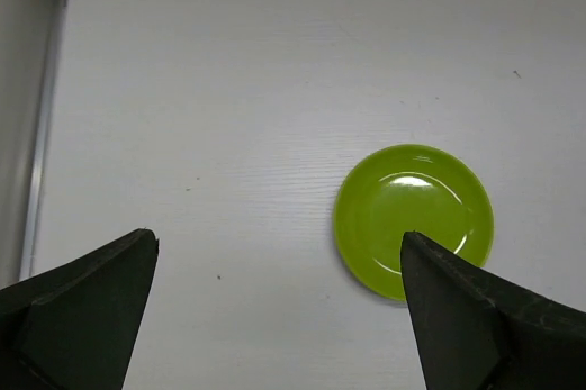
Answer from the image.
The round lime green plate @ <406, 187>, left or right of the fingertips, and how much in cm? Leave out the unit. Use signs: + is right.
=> 11.8
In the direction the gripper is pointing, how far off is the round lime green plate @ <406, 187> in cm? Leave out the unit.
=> 20.1
